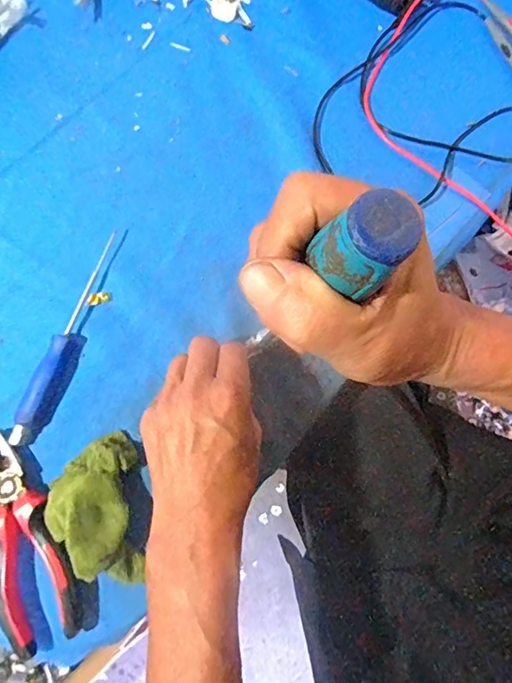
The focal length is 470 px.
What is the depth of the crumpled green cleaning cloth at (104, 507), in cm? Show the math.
Endpoints: (120, 430), (121, 584)
Physical size ≈ 11.5 cm
Apparent size = sqrt((121 - 120)^2 + (584 - 430)^2) = 154 px
Depth = focal length * physical size / apparent size = 470 * 11.5 / 154 = 35.1 cm
